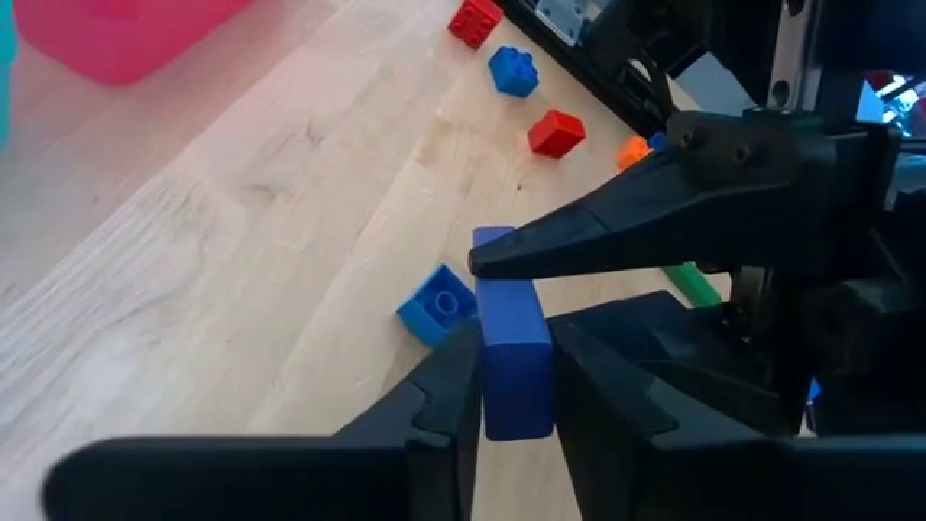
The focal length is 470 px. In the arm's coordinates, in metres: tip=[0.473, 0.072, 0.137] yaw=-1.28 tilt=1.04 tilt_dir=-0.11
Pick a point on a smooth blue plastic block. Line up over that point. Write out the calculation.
Smooth blue plastic block: at (515, 333)
Spot straight below the gripper: (319, 449)
Gap right in the image ≈ -0.007 m, ignoring height (the point only appears right of the landing spot because of the viewpoint)
Gap up in the image ≈ -0.003 m
Image right, in the arm's axes = (cos(yaw), sin(yaw)) = (cos(-1.28), sin(-1.28)) = (0.287, -0.958)
Image up, in the arm's axes = (-sin(yaw), cos(yaw)) = (0.958, 0.287)
Move = gap right × image right + gap up × image up = -0.007 × (0.287, -0.958) + (-0.003) × (0.958, 0.287) = (-0.005, 0.006) m
New position = tip + move = (0.473, 0.072) + (-0.005, 0.006) = (0.468, 0.078) m
Length of the move = √((-0.005)² + 0.006²) = 0.008 m
Lined up before the move (within 0.02 m)? 0.008 < 0.02, so yes
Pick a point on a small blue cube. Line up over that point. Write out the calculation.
Small blue cube: at (512, 67)
Spot straight below the gripper: (319, 449)
Gap right in the image ≈ 0.096 m
Gap up in the image ≈ 0.300 m
Image right, in the arm's axes = (cos(yaw), sin(yaw)) = (cos(-1.28), sin(-1.28)) = (0.287, -0.958)
Image up, in the arm's axes = (-sin(yaw), cos(yaw)) = (0.958, 0.287)
Move = gap right × image right + gap up × image up = 0.096 × (0.287, -0.958) + 0.300 × (0.958, 0.287) = (0.315, -0.006) m
New position = tip + move = (0.473, 0.072) + (0.315, -0.006) = (0.788, 0.066) m
Length of the move = √(0.315² + (-0.006)²) = 0.315 m
Lined up before the move (within 0.02 m)? 0.315 ≥ 0.02, so no
